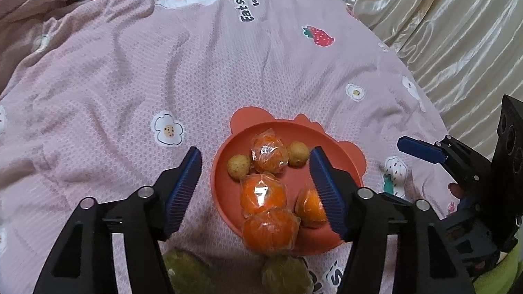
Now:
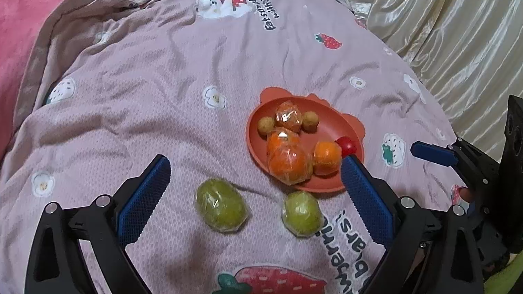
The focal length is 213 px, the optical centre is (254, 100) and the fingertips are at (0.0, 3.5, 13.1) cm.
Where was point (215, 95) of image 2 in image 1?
[167, 126]
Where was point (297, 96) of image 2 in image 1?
[282, 119]
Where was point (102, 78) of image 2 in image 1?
[32, 104]
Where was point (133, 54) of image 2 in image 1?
[69, 65]
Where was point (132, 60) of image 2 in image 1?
[67, 74]
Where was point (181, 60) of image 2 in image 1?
[126, 72]
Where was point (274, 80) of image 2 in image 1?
[251, 94]
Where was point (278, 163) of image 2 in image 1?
[255, 240]
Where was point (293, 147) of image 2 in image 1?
[274, 214]
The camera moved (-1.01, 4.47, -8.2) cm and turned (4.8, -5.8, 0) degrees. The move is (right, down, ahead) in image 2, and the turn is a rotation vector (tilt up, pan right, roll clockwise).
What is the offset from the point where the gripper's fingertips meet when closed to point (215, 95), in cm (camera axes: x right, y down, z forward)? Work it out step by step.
Same point in image 1: (167, 126)
Lens distortion: small
With the camera's turn undone = (167, 126) rotated by (-4.8, 5.8, 0) degrees = (190, 143)
Parallax in y = 143 - 95 = 48 px
Pixels from centre = 143 - 100 = 43 px
Depth = (focal length × move down - pixels from centre × move ahead) / parallax = (213 × 4.47 - 43 × (-8.2)) / 48 = (952.11 - (-352.6)) / 48 = 1304.71 / 48 = 27.2 cm
Right of the camera = (x - centre x) × depth / focal length = (215 - 254) × 27.2 / 213 = -5.0 cm
Down from the camera = (y - centre y) × depth / focal length = (95 - 100) × 27.2 / 213 = -0.6 cm
Offset = (right, down, depth) - fingertips = (-5.0, -0.6, 27.2) - (0.0, 3.5, 13.1) = (-5.0, -4.1, 14.1) cm
If I closed now, would that point be between the fingertips? no
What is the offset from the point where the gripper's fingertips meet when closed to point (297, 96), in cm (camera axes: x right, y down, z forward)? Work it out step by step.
Same point in image 1: (282, 119)
Lens distortion: small
With the camera's turn undone = (282, 119) rotated by (-4.8, 5.8, 0) degrees = (305, 138)
Parallax in y = 138 - 96 = 42 px
Pixels from centre = 138 - 100 = 38 px
Depth = (focal length × move down - pixels from centre × move ahead) / parallax = (213 × 4.47 - 38 × (-8.2)) / 42 = (952.11 - (-311.6)) / 42 = 1263.71 / 42 = 30.1 cm
Right of the camera = (x - centre x) × depth / focal length = (297 - 254) × 30.1 / 213 = 6.1 cm
Down from the camera = (y - centre y) × depth / focal length = (96 - 100) × 30.1 / 213 = -0.6 cm
Offset = (right, down, depth) - fingertips = (6.1, -0.6, 30.1) - (0.0, 3.5, 13.1) = (6.1, -4.1, 17.0) cm
If I closed now, would that point be between the fingertips? no
